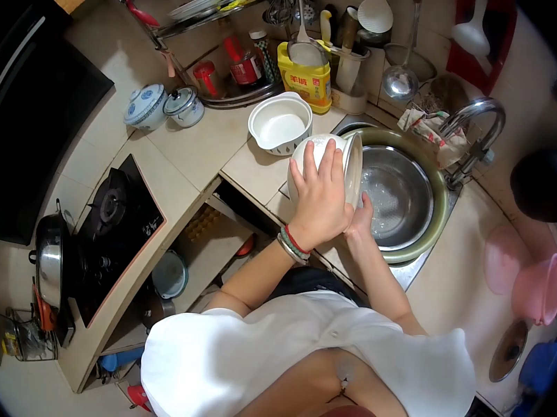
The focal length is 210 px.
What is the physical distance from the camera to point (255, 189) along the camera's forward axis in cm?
58.5

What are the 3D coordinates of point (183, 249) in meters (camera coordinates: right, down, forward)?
(-0.590, 0.250, 1.215)

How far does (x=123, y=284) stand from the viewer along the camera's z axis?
564 mm

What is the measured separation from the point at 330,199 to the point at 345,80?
1.381ft

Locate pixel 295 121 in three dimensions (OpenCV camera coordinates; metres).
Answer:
(0.052, -0.261, 0.601)

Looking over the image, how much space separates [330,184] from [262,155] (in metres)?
0.363

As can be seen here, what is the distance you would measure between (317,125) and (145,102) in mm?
650

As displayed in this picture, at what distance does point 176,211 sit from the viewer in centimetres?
61.7

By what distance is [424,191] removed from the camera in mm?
519

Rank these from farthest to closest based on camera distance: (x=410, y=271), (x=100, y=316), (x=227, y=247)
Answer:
(x=227, y=247), (x=100, y=316), (x=410, y=271)

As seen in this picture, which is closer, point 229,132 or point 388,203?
point 388,203

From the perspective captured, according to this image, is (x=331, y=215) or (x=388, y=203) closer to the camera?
(x=331, y=215)

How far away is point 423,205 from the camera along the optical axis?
1.683ft

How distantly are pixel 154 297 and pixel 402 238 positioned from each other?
1.314 meters

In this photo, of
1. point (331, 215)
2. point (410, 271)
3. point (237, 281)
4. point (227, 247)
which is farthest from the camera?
point (227, 247)

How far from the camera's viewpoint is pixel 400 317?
31.6 cm

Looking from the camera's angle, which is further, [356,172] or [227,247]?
[227,247]

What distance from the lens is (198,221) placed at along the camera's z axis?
1.279 meters

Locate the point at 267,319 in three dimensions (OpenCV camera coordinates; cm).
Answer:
(-1.3, 13.2, 23.1)

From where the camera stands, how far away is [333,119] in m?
0.598

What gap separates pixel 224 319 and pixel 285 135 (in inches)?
21.03

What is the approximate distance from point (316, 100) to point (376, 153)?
254mm

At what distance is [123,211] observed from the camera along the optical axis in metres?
0.653
